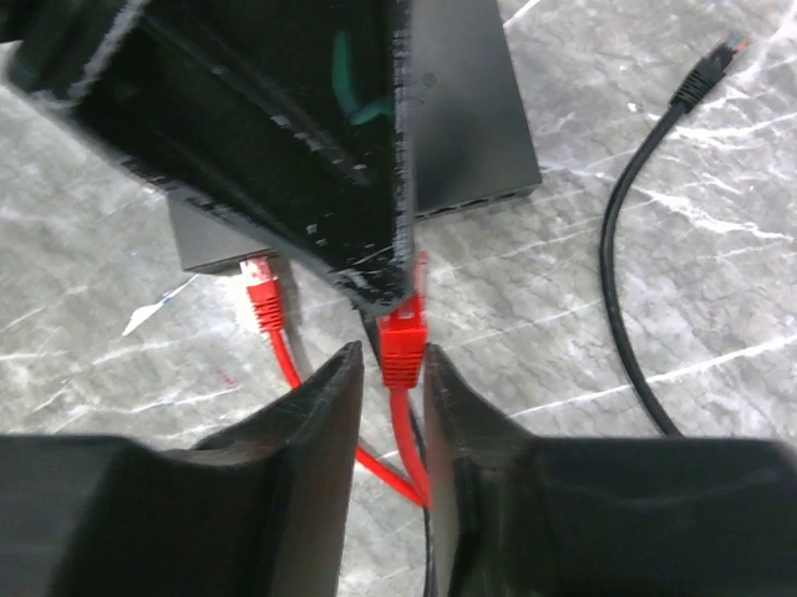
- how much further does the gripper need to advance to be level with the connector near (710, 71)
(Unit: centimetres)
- approximately 13.7 centimetres
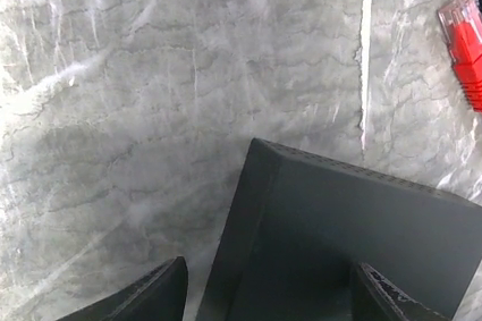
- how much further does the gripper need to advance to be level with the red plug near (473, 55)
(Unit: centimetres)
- approximately 6.4 centimetres
